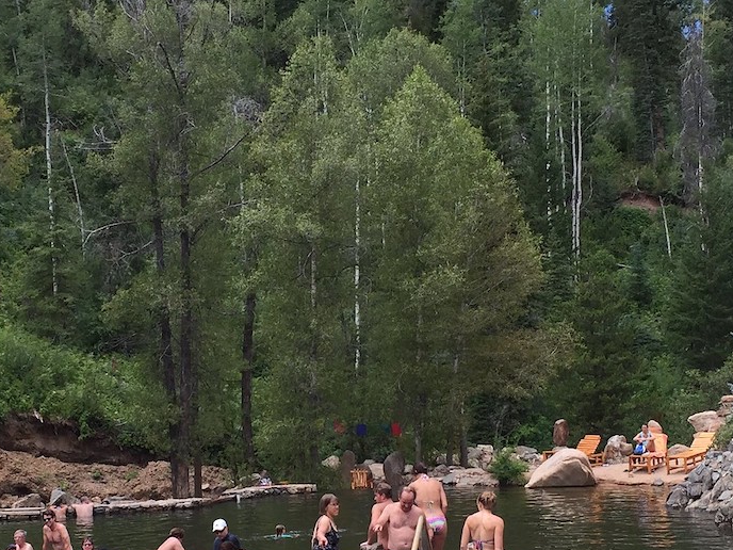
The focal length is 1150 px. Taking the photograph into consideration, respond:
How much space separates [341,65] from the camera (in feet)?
182

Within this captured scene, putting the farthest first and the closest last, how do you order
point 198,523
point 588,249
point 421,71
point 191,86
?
1. point 588,249
2. point 421,71
3. point 191,86
4. point 198,523

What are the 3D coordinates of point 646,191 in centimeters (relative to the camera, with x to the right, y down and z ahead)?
(1615, -471, 6842)

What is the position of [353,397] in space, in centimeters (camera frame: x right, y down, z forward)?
(-44, 397, 3715)

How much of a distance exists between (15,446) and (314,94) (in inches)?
674

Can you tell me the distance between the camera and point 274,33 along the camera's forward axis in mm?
65325

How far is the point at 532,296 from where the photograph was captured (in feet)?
157

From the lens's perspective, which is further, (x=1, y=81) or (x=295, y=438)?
(x=1, y=81)

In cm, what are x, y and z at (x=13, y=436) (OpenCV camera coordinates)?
(-1188, 541, 3794)

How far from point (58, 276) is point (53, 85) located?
18.3m

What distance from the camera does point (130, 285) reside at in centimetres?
3626

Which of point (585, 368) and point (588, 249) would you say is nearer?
point (585, 368)

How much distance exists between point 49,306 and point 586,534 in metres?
27.5

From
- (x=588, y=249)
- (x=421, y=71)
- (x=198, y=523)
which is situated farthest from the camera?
(x=588, y=249)

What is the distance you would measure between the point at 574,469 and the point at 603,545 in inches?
549

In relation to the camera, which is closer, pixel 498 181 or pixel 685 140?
pixel 498 181

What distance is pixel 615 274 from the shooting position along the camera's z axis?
55.3 meters

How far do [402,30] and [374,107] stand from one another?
9.27 metres

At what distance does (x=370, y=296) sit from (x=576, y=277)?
562 inches

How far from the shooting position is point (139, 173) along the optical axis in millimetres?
35013

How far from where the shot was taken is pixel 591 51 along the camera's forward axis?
6818cm

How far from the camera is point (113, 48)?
34206mm

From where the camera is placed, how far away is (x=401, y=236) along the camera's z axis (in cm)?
3828
